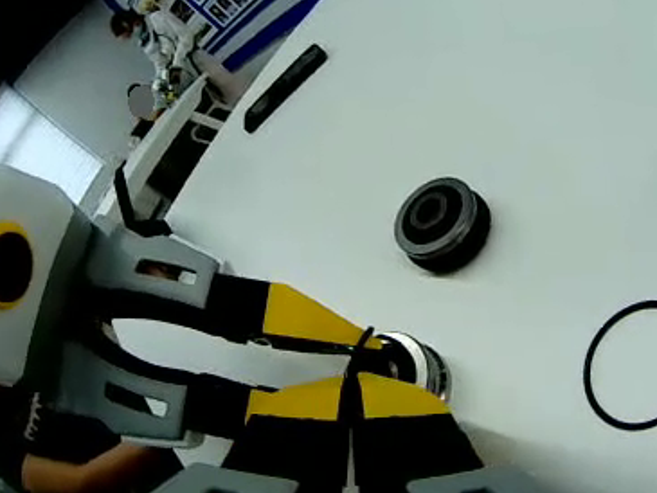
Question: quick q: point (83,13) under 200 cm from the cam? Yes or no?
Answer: no

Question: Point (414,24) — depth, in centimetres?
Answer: From the viewpoint of this photo, point (414,24) is 34.1 cm away.

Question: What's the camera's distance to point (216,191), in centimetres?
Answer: From the lens, point (216,191) is about 48.3 cm away.

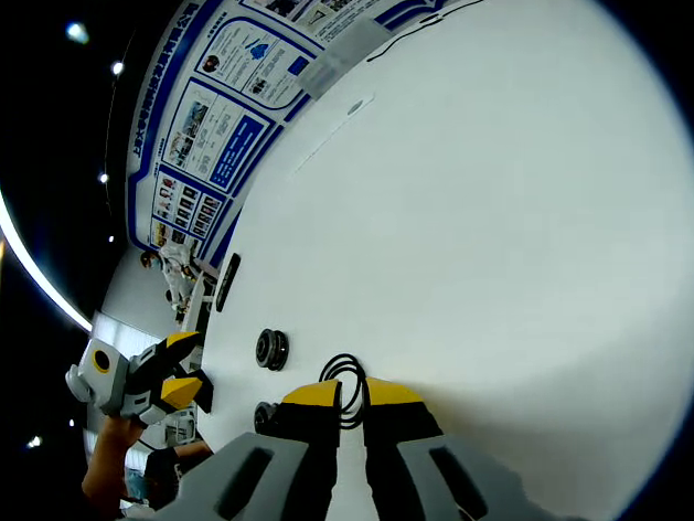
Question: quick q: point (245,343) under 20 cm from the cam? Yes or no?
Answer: no

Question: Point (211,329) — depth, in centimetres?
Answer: From the viewpoint of this photo, point (211,329) is 57.9 cm away.

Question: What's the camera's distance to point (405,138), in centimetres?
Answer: From the lens, point (405,138) is about 20.9 cm away.

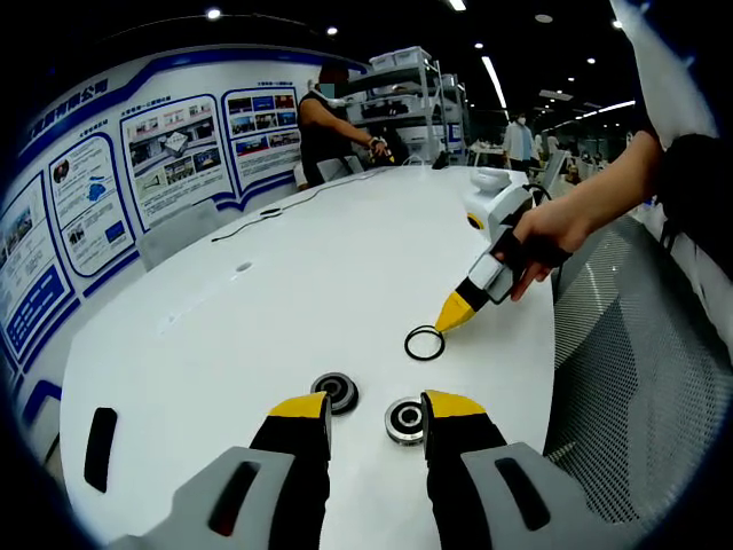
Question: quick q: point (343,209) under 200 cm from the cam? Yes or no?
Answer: yes

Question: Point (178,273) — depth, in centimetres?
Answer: From the viewpoint of this photo, point (178,273) is 57.5 cm away.

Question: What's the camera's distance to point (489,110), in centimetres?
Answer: From the lens, point (489,110) is about 434.3 cm away.

